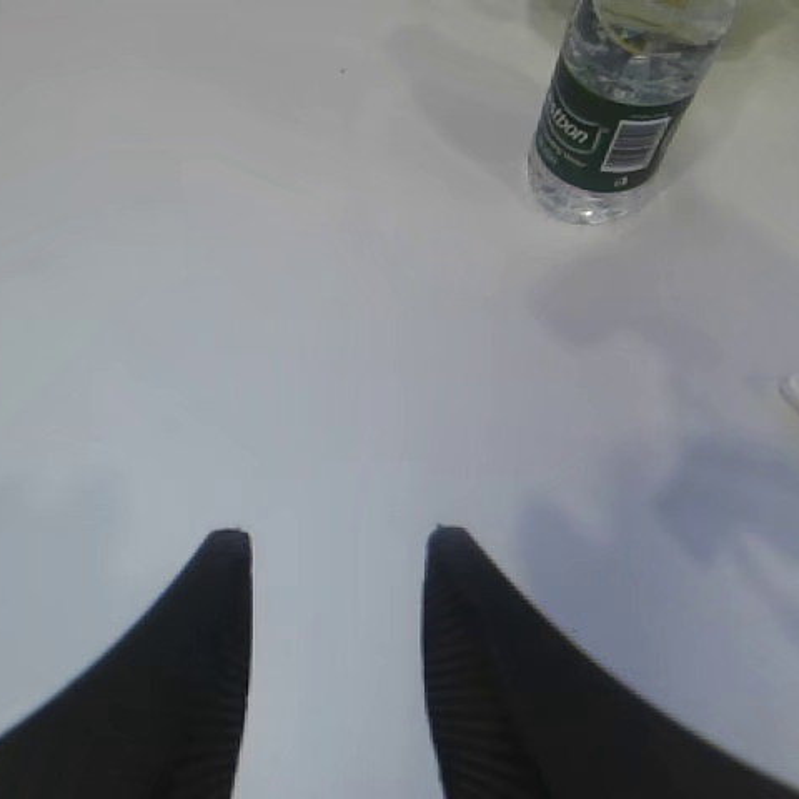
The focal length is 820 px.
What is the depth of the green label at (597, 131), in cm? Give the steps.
True size ~ 5.3 cm
Edge pixels: (542, 115), (663, 151)
Size in pixels = sqrt((663 - 542)**2 + (151 - 115)**2) = 126 px
Depth = focal length * true size / size in pixels = 820 * 5.3 / 126 = 34.5 cm
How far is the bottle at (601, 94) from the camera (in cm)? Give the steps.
True size ~ 5.4 cm
Edge pixels: (553, 78), (679, 120)
Size in pixels = sqrt((679 - 553)**2 + (120 - 78)**2) = 133 px
Depth = focal length * true size / size in pixels = 820 * 5.4 / 133 = 33.3 cm
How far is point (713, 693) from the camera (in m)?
0.301
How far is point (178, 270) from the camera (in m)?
0.389
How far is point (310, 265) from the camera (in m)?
0.389
